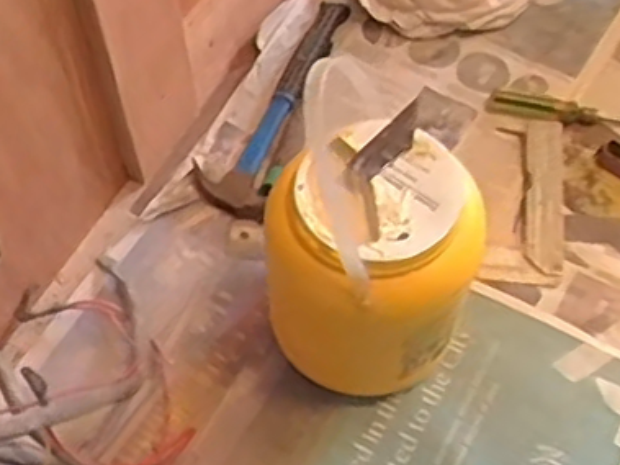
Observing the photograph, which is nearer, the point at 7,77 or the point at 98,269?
the point at 7,77

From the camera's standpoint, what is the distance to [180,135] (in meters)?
0.927

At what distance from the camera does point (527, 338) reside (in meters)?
0.763

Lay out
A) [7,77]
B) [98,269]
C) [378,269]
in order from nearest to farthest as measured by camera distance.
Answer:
[378,269] < [7,77] < [98,269]

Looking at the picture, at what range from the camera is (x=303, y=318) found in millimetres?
664

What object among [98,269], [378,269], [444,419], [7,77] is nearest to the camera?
[378,269]

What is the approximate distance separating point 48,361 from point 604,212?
0.505 meters

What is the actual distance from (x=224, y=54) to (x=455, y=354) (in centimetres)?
37.5

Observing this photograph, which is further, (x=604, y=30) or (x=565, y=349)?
(x=604, y=30)

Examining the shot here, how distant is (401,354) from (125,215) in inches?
13.08

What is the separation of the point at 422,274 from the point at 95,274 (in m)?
0.346

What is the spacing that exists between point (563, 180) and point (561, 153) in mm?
29

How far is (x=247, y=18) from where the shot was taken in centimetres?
92.3

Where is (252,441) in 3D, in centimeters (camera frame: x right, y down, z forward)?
(-4.6, 16.9, 74.6)

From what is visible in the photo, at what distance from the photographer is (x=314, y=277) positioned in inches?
24.36

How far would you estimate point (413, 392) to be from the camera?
2.464 feet

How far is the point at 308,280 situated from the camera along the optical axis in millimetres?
626

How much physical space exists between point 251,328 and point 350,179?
0.695 feet

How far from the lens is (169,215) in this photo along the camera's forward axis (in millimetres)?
857

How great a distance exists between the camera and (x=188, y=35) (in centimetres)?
84.5

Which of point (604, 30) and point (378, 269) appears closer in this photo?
point (378, 269)

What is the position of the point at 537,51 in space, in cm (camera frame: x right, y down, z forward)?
(22.1, -17.6, 90.6)

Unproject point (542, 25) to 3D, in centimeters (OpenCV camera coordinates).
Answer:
(22.7, -20.2, 91.2)
